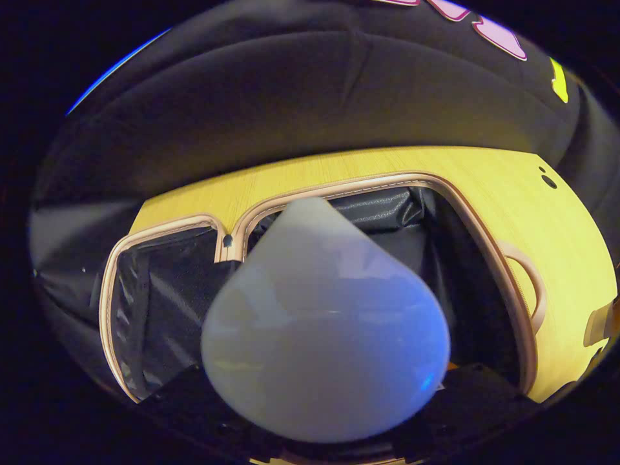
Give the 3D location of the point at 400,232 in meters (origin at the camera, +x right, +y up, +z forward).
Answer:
(0.104, 0.001, 0.223)

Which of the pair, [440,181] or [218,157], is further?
[218,157]

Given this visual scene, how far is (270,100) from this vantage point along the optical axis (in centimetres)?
20.6

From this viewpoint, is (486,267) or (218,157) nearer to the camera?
(486,267)

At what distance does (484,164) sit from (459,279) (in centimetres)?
33.4

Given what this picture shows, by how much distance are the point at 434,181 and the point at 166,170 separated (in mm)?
413

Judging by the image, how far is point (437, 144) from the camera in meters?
0.32

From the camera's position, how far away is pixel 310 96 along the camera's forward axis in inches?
8.22

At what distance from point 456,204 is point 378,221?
0.09 m

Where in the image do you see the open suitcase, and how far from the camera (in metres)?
[480, 238], 0.137 metres

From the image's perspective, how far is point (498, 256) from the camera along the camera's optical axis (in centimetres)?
12.0

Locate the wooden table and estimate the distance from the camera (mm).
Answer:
[326,172], 332 mm

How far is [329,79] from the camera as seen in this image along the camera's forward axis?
18.2 cm

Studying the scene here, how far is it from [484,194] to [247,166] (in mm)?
425

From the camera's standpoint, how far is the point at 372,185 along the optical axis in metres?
0.20

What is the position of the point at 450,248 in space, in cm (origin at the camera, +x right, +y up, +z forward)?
(14.4, -1.9, 17.7)

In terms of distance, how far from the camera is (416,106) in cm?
22.3

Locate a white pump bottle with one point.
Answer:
(326, 329)

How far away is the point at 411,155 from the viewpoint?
327mm

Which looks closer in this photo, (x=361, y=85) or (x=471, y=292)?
(x=471, y=292)
